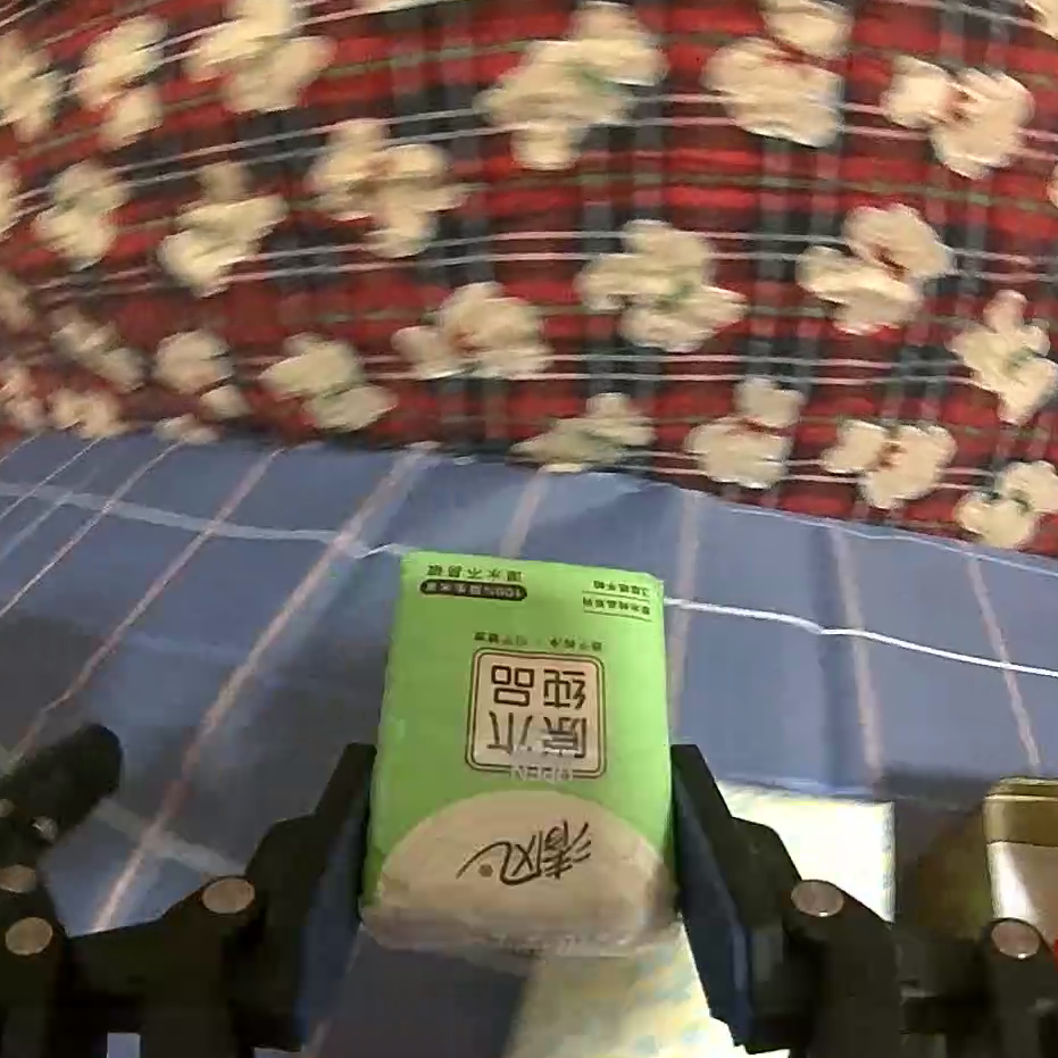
true width of the green tissue pack (cm)	4.5
depth at the green tissue pack (cm)	10.1
